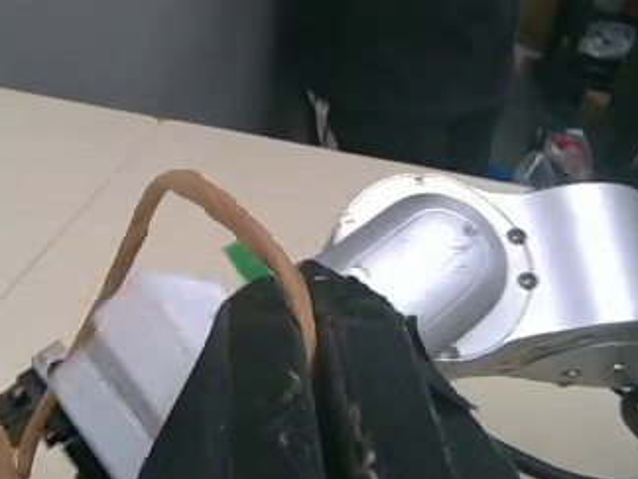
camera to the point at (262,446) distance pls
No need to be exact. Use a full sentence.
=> Along the camera's viewing axis, the point at (262,446) is 6 cm out.
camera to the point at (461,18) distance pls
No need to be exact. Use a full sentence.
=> Along the camera's viewing axis, the point at (461,18) is 97 cm out.
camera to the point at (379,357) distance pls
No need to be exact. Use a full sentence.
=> Along the camera's viewing axis, the point at (379,357) is 7 cm out.
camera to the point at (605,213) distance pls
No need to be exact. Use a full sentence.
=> Along the camera's viewing axis, the point at (605,213) is 24 cm out.
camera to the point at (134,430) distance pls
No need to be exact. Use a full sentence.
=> Along the camera's viewing axis, the point at (134,430) is 12 cm out.
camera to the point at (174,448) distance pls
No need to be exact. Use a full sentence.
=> Along the camera's viewing axis, the point at (174,448) is 7 cm out.
